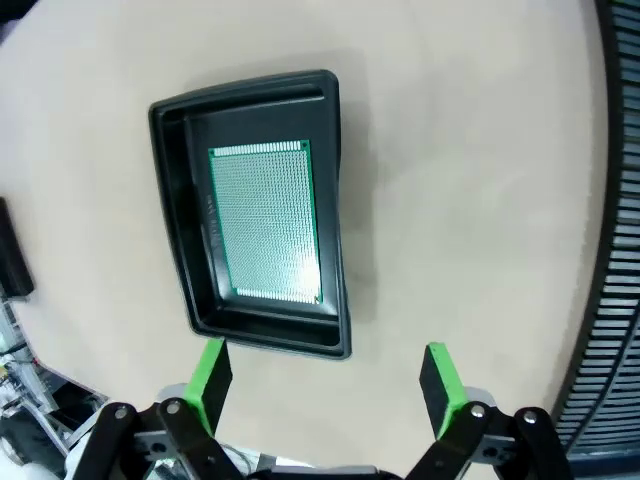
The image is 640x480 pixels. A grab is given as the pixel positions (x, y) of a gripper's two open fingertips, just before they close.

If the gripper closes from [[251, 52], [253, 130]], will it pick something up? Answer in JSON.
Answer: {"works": true}

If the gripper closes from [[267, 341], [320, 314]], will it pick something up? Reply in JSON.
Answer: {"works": false, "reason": "slips"}

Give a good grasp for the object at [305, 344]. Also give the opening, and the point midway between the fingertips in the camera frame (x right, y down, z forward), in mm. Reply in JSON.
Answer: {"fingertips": [[234, 61], [239, 127]], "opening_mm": 47, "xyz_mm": [-57, -104, 221]}

